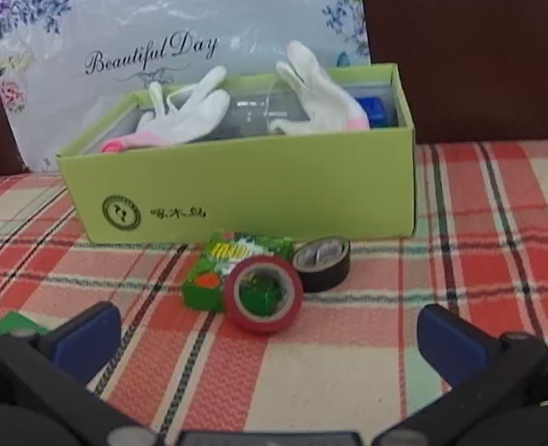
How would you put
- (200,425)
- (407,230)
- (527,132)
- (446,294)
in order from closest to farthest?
(200,425) < (446,294) < (407,230) < (527,132)

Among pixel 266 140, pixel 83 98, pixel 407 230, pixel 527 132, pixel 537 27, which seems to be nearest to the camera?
pixel 266 140

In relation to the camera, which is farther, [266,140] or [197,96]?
[197,96]

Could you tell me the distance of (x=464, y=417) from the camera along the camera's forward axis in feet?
0.208

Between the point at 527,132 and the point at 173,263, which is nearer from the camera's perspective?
the point at 173,263

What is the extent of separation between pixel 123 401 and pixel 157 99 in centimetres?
30.9

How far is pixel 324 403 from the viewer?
228 millimetres

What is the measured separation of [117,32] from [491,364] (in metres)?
0.512

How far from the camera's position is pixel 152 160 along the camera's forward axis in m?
0.331

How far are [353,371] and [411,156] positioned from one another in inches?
5.67

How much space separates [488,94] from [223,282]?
1.103ft

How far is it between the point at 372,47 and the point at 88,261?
33.7 cm

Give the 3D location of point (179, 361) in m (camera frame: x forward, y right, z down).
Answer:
(0.266, -0.056, 0.083)

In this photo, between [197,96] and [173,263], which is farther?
[197,96]

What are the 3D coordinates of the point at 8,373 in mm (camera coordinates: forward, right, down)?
(74, -49, 29)

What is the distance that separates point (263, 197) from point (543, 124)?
1.075 ft

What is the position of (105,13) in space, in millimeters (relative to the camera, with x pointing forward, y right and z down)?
(463, -191, -235)

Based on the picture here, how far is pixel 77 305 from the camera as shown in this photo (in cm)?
32.4

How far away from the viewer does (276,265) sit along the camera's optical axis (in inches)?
11.00

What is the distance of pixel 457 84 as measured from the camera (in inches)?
17.19

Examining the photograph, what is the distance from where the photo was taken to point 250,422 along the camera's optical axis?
8.78 inches

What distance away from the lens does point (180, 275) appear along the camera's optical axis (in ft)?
1.111

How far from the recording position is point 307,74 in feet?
1.282
